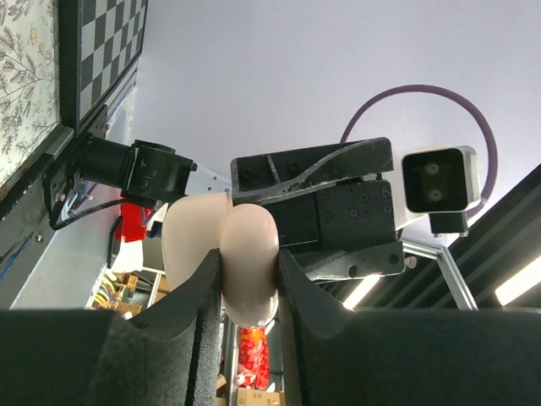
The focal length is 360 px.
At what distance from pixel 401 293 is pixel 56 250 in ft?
10.59

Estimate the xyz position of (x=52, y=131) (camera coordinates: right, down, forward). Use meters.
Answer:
(-0.247, -0.081, 0.400)

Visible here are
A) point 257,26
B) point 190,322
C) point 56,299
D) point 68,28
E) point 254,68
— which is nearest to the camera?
point 190,322

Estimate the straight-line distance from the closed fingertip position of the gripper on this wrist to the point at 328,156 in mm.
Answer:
94

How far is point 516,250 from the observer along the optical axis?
2253 mm

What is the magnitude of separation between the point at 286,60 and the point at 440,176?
0.56 meters

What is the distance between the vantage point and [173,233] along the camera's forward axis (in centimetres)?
15.4

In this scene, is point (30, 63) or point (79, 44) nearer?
point (30, 63)

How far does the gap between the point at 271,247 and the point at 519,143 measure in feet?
3.05

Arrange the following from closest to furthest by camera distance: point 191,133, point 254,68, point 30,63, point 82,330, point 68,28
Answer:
point 82,330 < point 30,63 < point 68,28 < point 254,68 < point 191,133

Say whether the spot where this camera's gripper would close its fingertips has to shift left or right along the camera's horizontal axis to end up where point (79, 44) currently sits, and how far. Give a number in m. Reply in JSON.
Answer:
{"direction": "left", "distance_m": 0.186}

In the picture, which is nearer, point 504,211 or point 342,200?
point 342,200

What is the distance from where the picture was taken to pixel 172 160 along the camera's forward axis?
0.49 m

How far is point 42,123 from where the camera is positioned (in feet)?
1.21

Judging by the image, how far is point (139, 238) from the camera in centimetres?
102.1

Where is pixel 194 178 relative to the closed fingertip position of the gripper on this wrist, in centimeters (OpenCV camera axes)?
(-10.1, -5.5, 36.7)

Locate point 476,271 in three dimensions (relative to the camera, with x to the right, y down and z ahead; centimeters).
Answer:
(140.5, 47.2, 251.6)

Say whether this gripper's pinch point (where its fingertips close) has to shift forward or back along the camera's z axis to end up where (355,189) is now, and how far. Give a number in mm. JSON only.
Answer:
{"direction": "forward", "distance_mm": 93}

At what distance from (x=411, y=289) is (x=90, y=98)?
3188 millimetres

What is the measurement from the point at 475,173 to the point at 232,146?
2.179ft

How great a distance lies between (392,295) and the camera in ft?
11.12

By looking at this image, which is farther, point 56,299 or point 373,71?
point 373,71

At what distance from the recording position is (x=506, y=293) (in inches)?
85.31

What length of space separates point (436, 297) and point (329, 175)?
3.02m

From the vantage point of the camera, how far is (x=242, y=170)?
227mm

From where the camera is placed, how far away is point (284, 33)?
69.2cm

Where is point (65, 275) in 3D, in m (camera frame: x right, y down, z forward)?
(-0.340, 0.119, 0.584)
